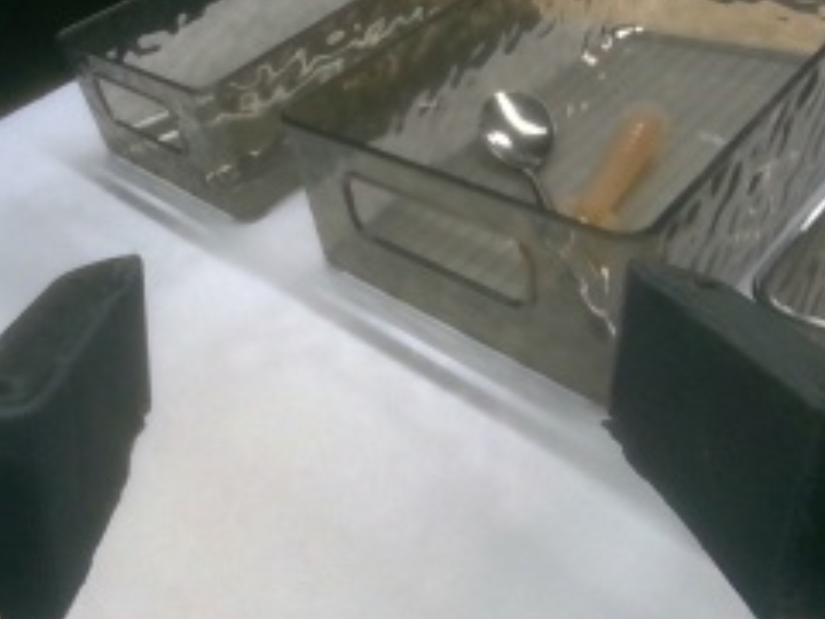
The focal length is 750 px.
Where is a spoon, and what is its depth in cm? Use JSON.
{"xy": [517, 125], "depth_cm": 35.5}
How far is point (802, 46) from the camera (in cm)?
38.2
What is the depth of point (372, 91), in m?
0.329
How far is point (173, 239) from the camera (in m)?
0.382
